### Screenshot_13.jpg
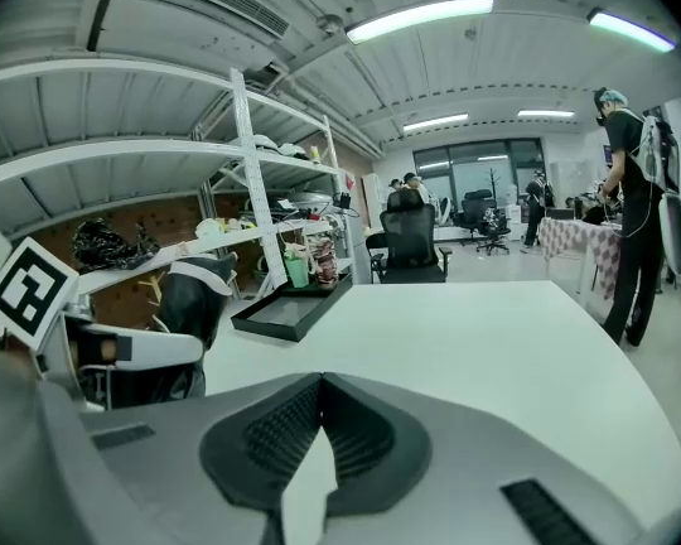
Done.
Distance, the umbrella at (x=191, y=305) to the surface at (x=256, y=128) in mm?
1679 mm

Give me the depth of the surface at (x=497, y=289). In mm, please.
391 mm

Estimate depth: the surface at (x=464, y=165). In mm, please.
4073 mm

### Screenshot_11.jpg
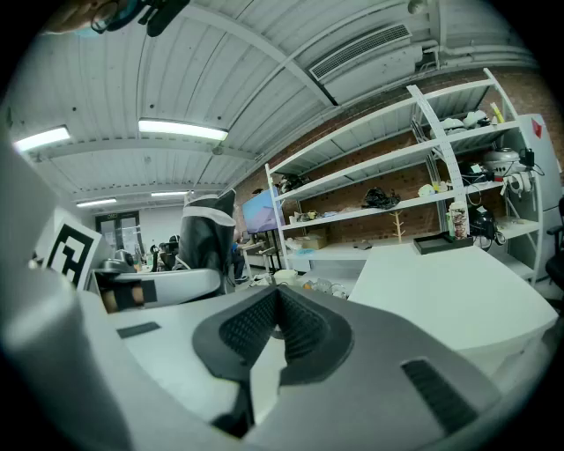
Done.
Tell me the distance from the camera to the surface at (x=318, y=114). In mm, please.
1731 mm

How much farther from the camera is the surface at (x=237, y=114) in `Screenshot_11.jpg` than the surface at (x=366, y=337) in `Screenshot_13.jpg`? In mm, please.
1376 mm

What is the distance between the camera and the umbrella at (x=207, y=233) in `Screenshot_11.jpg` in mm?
136 mm

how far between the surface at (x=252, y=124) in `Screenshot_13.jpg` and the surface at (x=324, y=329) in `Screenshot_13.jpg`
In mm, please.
1604 mm

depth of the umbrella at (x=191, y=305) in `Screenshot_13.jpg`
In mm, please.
153 mm

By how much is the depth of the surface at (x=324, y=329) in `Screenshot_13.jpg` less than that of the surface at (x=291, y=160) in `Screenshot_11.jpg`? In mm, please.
1242 mm

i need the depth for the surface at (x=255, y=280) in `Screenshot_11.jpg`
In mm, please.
2306 mm

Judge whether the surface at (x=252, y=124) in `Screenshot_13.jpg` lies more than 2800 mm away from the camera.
no

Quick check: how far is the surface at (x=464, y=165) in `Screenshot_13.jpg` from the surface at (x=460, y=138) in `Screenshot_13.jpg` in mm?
737 mm

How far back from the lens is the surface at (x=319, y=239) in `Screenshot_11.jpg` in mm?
1793 mm

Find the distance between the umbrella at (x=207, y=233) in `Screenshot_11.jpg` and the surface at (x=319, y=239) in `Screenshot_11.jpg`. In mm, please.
1780 mm

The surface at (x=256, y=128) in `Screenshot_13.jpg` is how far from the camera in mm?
1234 mm

